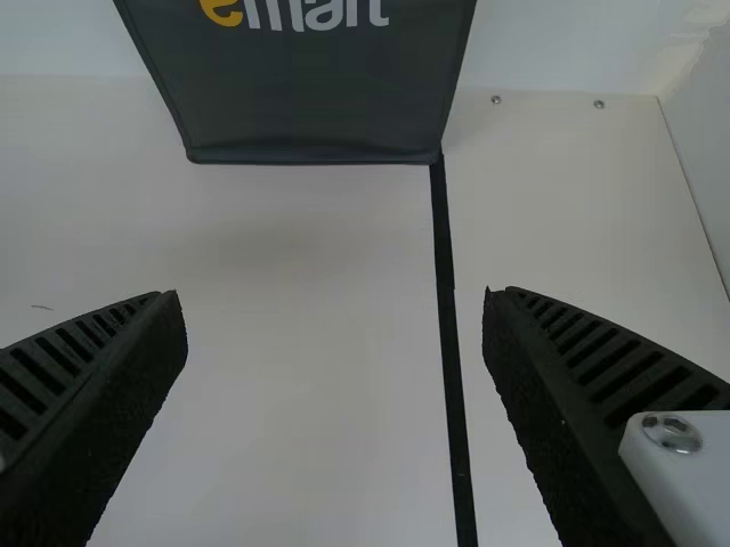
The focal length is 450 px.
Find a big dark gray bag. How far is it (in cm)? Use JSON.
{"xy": [265, 80], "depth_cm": 41.6}
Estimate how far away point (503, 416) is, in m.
0.419
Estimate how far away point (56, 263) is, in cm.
46.3
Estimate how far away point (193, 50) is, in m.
0.383
